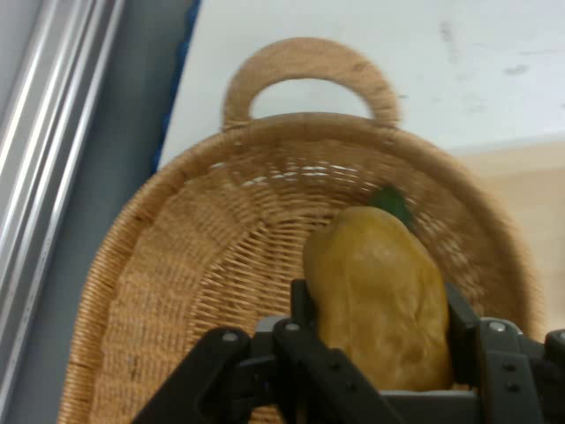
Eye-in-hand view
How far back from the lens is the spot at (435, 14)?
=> about 16.6 inches
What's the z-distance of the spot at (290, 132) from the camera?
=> about 13.2 inches
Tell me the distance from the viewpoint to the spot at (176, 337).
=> about 14.6 inches
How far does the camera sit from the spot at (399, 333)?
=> about 5.9 inches
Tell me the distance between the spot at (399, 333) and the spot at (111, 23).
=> about 20.7 inches
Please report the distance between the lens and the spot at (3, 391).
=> about 20.1 inches
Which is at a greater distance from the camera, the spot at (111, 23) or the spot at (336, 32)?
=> the spot at (111, 23)
